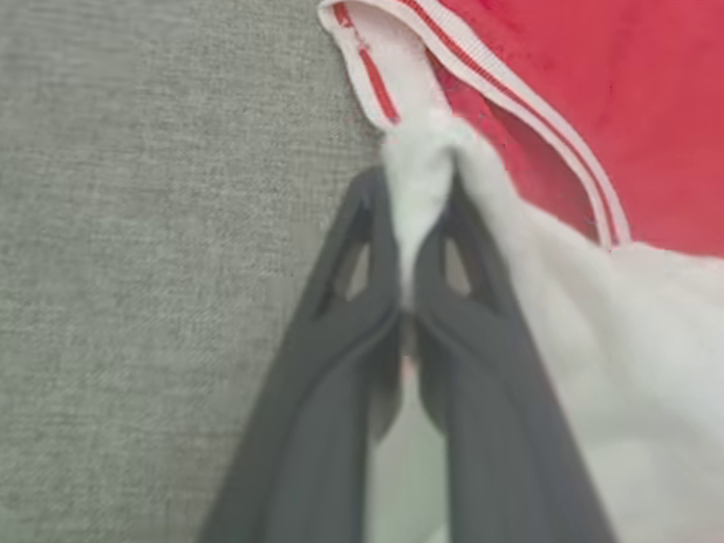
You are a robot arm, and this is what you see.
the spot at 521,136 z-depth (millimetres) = 193
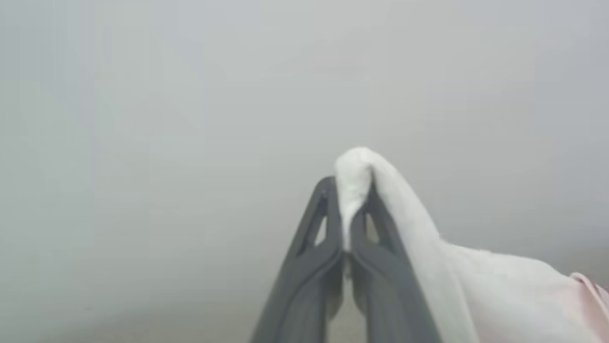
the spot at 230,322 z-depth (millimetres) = 481
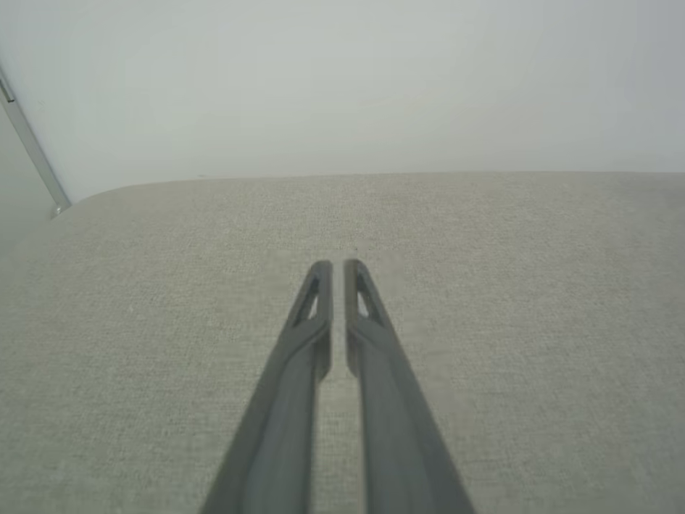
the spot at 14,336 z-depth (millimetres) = 266
